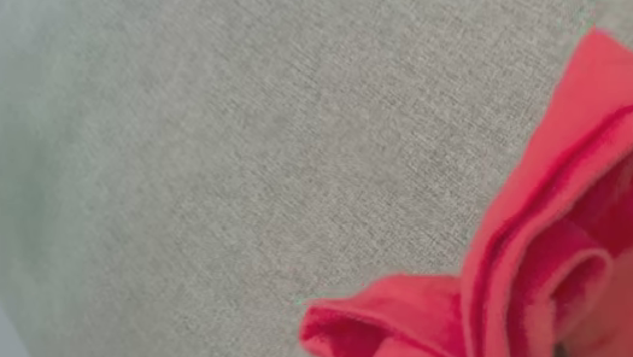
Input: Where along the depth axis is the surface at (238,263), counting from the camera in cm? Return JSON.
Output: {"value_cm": 23.5}
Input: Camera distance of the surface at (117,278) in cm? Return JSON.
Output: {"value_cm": 28.1}
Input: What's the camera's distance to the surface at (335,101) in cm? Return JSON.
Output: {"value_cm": 22.2}
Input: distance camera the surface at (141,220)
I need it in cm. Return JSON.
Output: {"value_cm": 27.5}
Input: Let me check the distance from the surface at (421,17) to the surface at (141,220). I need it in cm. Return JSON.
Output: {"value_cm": 14.6}
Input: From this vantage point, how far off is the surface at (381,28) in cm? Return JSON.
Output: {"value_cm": 21.8}
